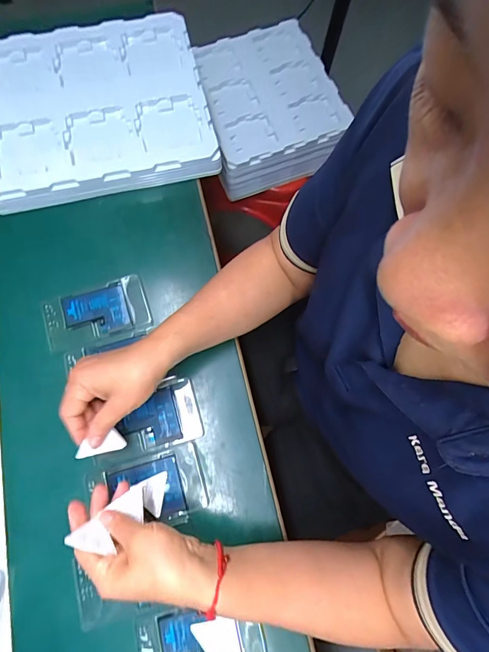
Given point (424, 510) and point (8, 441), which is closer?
point (424, 510)

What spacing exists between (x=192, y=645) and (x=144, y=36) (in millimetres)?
801

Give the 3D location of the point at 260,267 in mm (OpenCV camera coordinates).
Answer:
(20, -71, 445)

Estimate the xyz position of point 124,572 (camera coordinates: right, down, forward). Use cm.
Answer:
(-9.9, 20.4, 30.4)

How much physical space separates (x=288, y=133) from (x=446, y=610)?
0.764 metres

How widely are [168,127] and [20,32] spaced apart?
275 millimetres

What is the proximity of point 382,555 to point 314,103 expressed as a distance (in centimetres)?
79.8

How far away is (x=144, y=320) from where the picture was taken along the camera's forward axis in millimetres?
468

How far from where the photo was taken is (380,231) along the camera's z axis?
0.864 feet

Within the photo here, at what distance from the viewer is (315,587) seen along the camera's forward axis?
0.333 metres

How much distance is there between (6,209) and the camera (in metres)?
0.503

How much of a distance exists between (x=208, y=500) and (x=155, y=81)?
0.635 metres

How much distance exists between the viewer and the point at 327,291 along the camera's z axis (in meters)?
0.331

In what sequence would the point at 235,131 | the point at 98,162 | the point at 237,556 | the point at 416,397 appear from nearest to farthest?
the point at 416,397, the point at 237,556, the point at 98,162, the point at 235,131

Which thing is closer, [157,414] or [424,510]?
[424,510]

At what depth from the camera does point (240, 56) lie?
0.780 meters

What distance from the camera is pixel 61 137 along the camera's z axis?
511 millimetres

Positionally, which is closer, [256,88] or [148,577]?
[148,577]

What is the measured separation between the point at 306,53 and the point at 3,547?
99.8 centimetres

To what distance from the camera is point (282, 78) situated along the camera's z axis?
775mm

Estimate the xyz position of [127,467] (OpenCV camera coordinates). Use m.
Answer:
(-0.134, 0.162, 0.419)

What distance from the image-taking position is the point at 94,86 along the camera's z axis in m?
0.564

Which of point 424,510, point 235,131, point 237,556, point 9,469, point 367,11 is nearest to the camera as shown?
point 424,510
